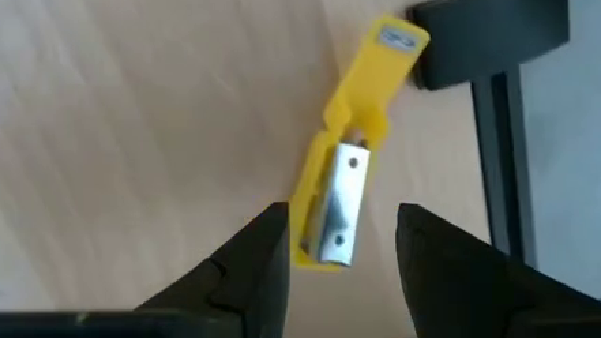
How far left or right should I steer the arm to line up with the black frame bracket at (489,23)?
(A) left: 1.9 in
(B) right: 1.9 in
B
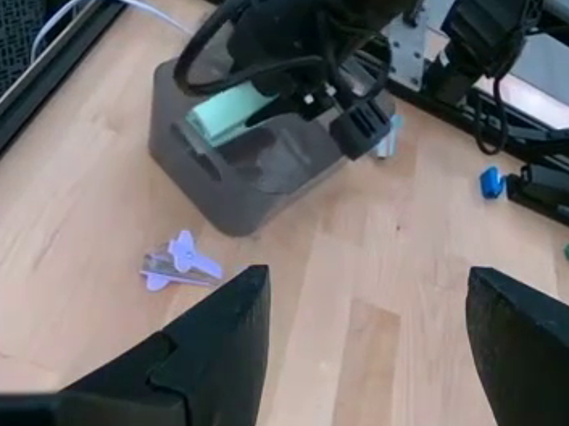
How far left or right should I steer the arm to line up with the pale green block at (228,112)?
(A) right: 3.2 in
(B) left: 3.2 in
B
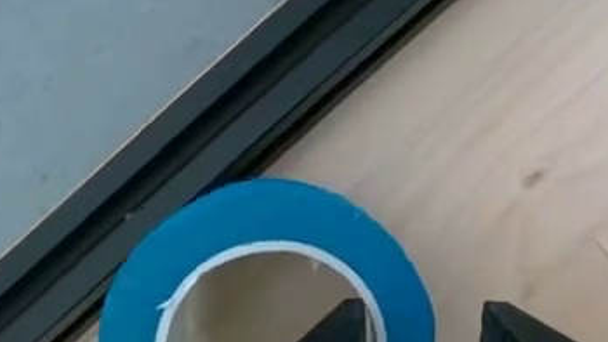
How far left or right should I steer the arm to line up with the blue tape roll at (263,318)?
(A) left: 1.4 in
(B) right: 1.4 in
A
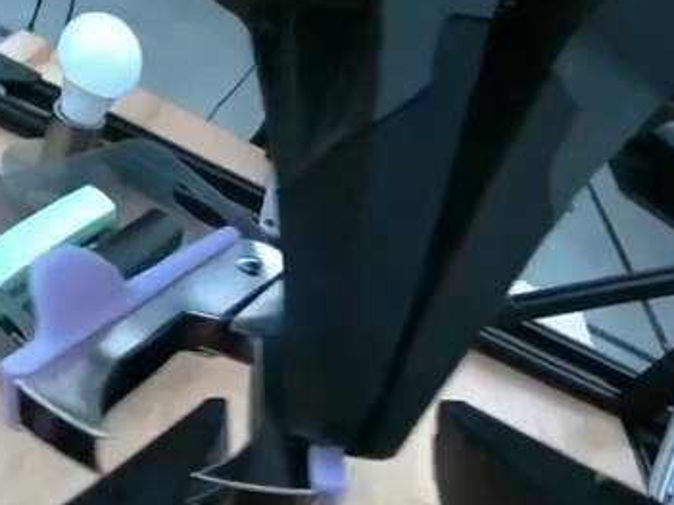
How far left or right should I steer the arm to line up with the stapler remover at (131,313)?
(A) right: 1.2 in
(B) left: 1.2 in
B
